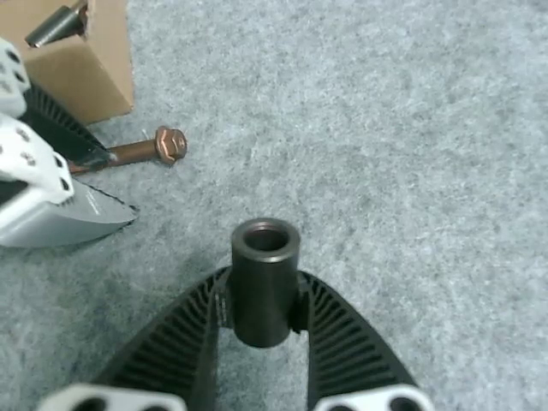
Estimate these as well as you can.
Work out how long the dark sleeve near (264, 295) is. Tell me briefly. Roughly 4.1 cm.
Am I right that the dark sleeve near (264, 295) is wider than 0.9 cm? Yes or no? yes
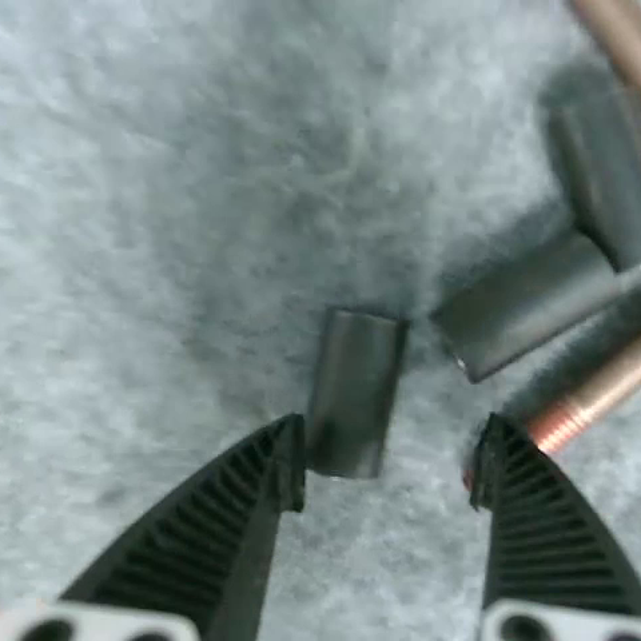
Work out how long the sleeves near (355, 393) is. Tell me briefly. Roughly 3.5 cm.
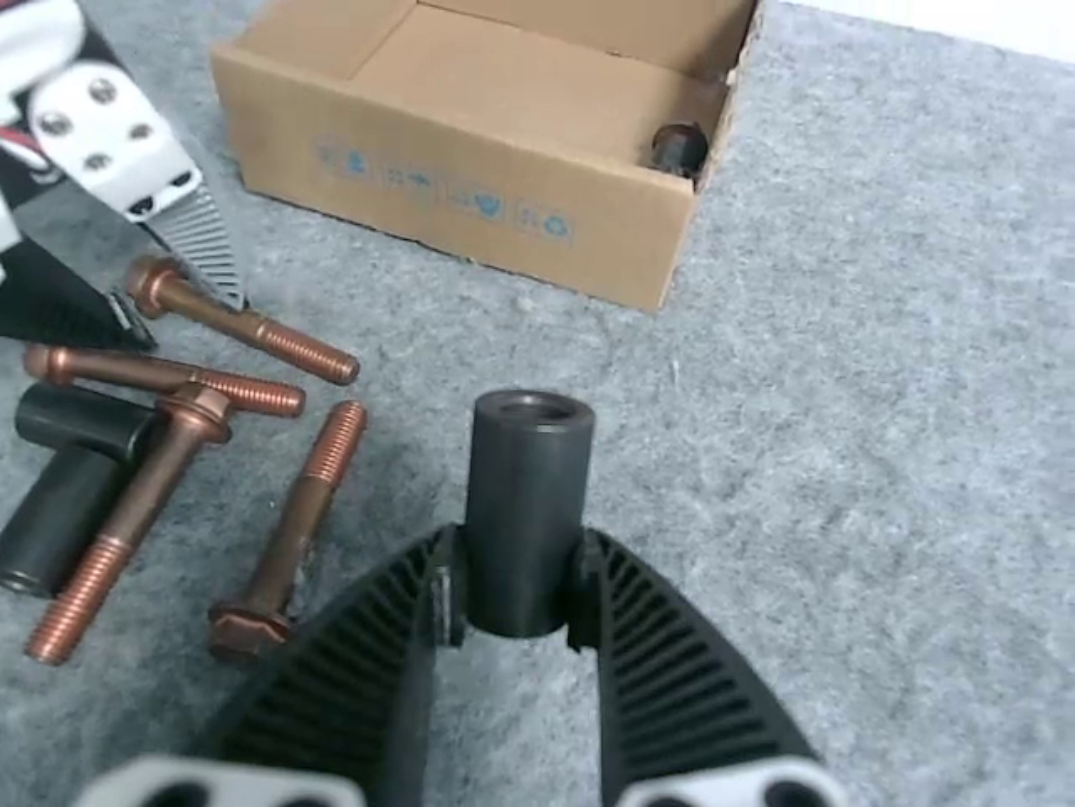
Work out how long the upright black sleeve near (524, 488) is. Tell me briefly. Roughly 4.1 cm.
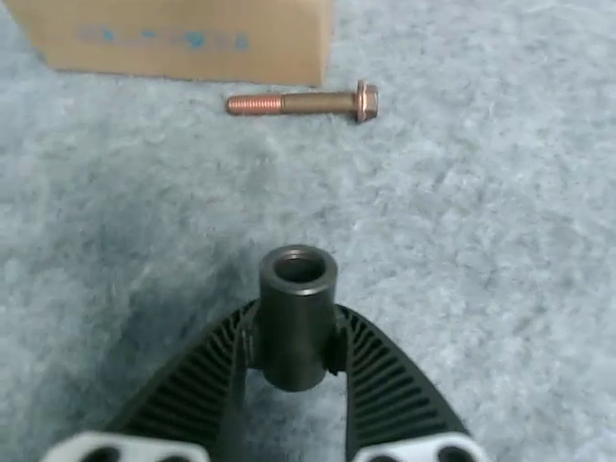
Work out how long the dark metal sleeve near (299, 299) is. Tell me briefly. Roughly 4.1 cm.
